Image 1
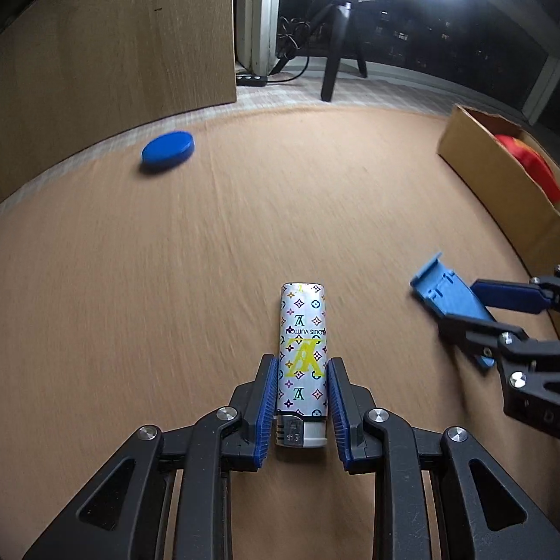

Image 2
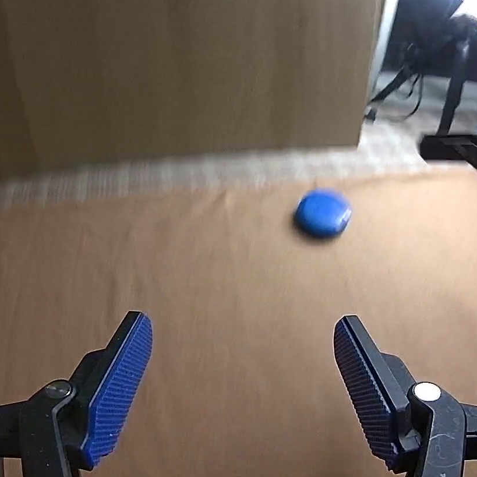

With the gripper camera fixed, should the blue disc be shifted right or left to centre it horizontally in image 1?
right
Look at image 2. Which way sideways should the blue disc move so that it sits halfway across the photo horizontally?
left
